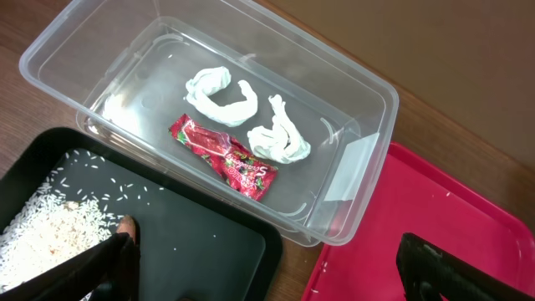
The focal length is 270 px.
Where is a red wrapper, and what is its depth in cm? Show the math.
Position in the image: (246, 172)
Edge pixels: (176, 121), (269, 188)
Size in the image = sqrt((269 - 176)**2 + (188 - 121)**2) = 115 px
True size ~ 13.5 cm
Distance = focal length * true size / size in the image = 270 * 13.5 / 115 = 31.7 cm
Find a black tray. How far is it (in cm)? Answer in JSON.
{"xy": [212, 247], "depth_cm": 30.6}
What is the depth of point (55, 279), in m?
0.063
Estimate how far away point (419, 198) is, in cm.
38.3
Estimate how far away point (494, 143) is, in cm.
44.1
